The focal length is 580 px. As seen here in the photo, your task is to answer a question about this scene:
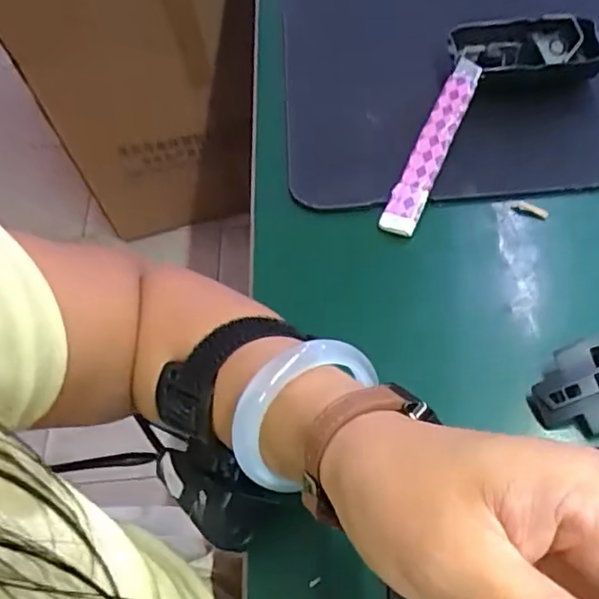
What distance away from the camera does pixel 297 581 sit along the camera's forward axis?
10.80 inches

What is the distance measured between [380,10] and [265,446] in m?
1.034

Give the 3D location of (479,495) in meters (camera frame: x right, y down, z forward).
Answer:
(0.044, 0.049, 0.133)

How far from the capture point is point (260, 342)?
0.255 m

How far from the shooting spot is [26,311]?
0.253m

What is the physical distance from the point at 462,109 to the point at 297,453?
29.5cm

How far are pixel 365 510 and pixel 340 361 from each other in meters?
0.088

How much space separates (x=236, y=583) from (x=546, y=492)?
334mm

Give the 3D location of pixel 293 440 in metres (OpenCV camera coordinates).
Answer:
(-0.001, 0.051, 0.206)

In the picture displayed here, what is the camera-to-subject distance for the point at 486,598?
4.65 inches

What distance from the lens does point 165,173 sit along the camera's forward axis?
4.498 ft

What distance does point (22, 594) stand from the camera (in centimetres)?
18.6

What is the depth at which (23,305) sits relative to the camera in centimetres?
25.2

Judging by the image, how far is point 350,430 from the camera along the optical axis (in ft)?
0.577

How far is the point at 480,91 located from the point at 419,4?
0.744 metres

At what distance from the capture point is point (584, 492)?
4.74 inches

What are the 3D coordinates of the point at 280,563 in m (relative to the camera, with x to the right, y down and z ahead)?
(-0.009, 0.131, 0.276)
